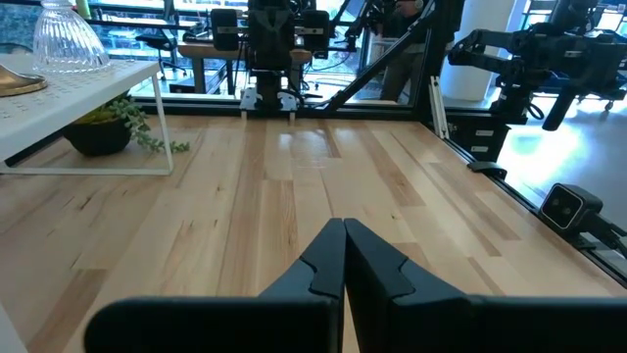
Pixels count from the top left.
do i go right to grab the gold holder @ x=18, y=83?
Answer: No
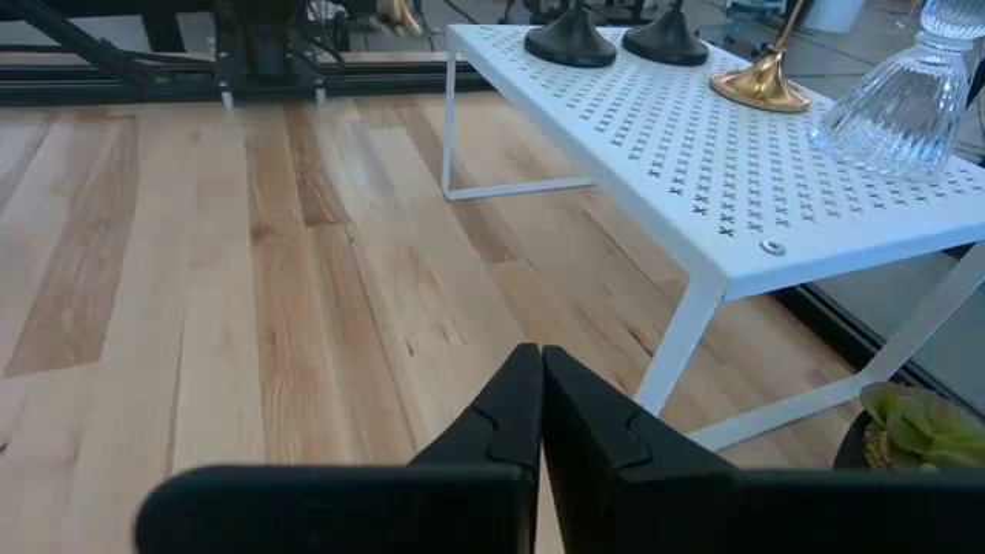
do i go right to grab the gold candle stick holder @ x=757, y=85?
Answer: Yes
